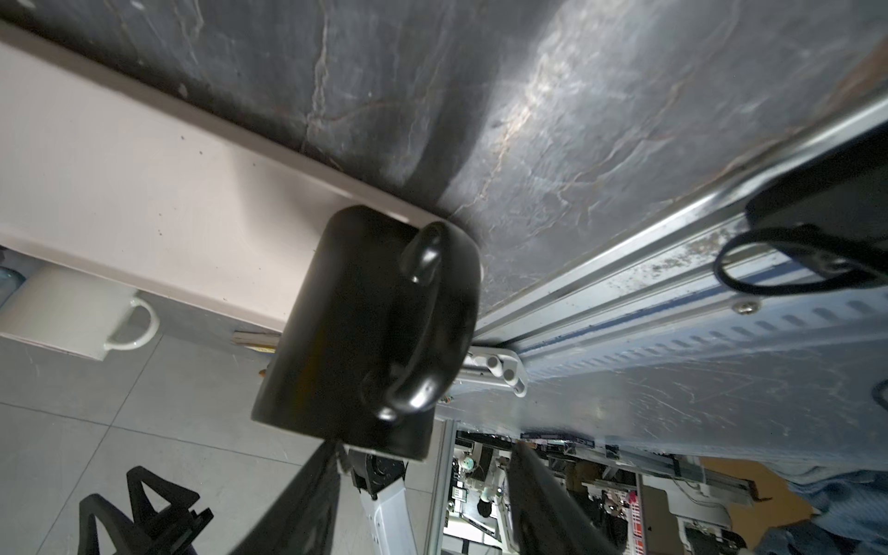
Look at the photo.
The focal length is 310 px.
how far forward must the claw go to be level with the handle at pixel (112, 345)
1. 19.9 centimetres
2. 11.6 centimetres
1.

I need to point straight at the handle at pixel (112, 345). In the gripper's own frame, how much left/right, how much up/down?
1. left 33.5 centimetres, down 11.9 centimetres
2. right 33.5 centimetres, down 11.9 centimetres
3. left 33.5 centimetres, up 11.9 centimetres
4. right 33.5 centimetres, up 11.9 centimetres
1.

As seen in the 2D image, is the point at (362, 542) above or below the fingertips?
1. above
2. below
2.

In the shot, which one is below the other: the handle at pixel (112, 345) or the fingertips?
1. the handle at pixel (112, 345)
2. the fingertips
2.

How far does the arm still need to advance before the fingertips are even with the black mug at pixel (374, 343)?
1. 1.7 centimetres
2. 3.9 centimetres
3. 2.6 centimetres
2.

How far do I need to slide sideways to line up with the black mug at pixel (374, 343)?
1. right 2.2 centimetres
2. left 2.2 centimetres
2.

